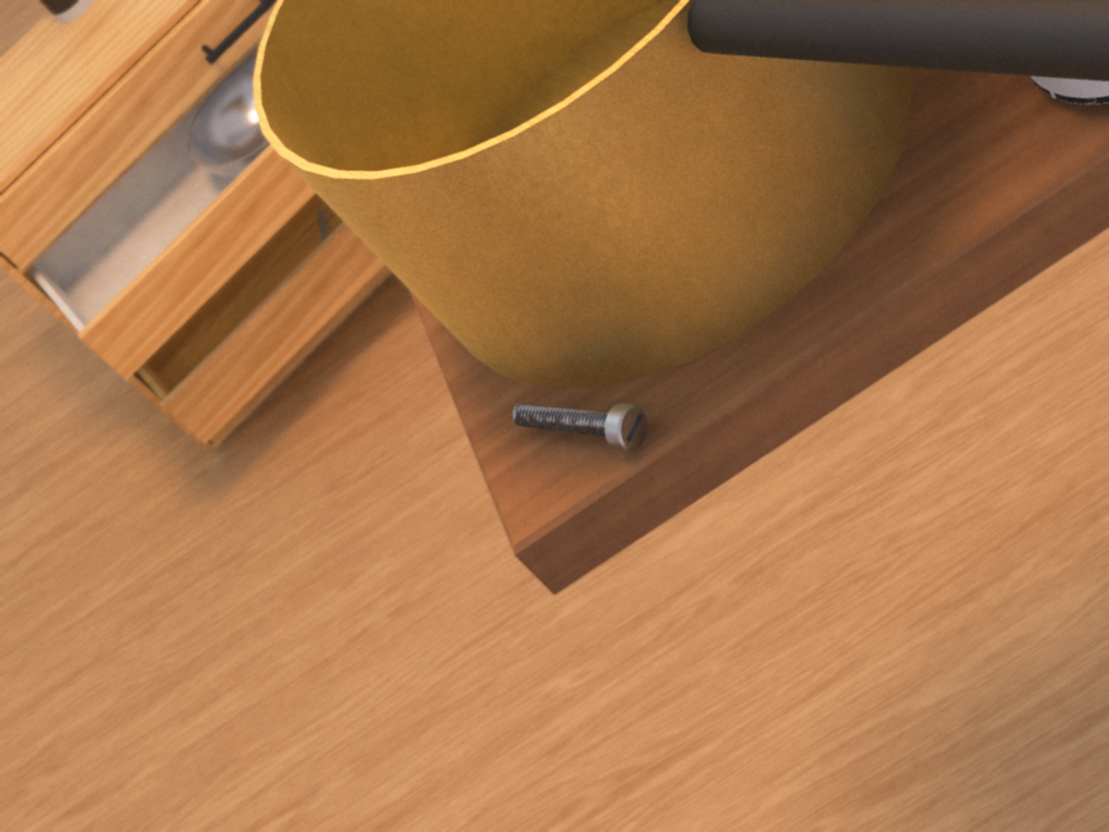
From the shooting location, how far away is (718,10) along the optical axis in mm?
544

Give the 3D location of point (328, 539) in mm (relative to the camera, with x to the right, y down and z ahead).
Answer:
(-257, 141, 2190)

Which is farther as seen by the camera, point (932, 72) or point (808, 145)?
point (932, 72)

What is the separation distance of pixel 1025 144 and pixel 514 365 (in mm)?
186

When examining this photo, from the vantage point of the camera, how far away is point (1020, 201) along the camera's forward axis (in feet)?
1.98

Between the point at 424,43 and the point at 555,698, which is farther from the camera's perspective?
the point at 555,698

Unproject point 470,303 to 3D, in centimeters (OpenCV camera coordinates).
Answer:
(-2.8, -3.7, 63.6)

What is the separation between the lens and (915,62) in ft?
1.58

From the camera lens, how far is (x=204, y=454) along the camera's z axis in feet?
7.91

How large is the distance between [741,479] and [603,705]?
0.876 feet

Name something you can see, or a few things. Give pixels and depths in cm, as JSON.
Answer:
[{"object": "bolt", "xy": [611, 425], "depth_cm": 61.9}]

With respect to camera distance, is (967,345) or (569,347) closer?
(569,347)

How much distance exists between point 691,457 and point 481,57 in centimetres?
21.4

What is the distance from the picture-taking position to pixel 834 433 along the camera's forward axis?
1.88 metres

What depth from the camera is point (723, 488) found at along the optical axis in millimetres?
1919

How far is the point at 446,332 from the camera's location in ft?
2.35

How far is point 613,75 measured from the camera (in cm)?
55.5

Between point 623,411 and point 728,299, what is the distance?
50mm
